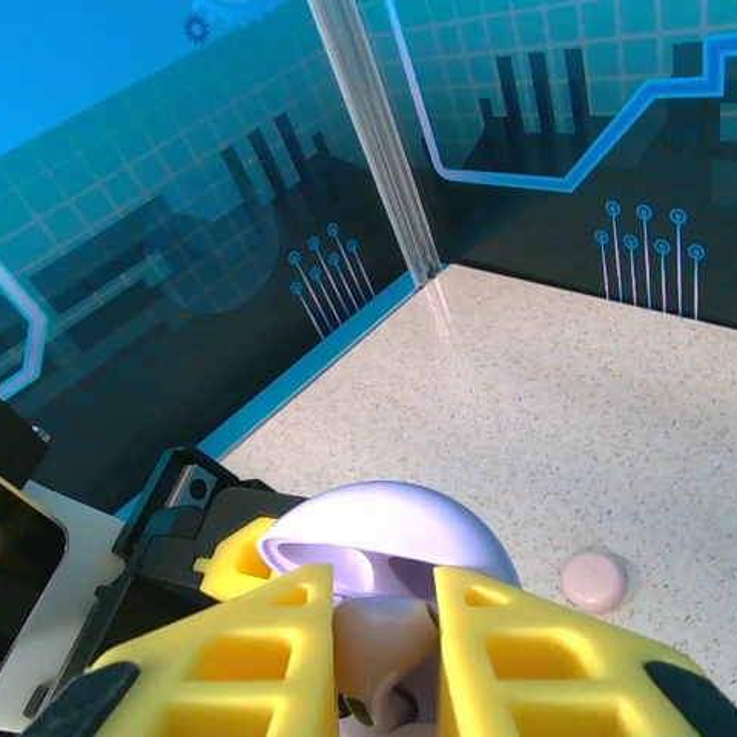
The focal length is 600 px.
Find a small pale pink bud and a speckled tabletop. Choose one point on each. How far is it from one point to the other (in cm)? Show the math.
Small pale pink bud: at (594, 581), depth ≈ 47.0 cm
Speckled tabletop: at (653, 432), depth ≈ 57.8 cm
Gap in the image plane ≈ 14.3 cm
Depth gap = 57.8 − 47.0 = 10.8 cm
Straight-line distance = √(gap in the image plane² + depth gap²) = √(14.3² + 10.8²) = 17.9 cm
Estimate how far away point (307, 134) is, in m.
0.80
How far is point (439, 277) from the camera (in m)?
0.92
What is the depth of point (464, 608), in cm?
7.5
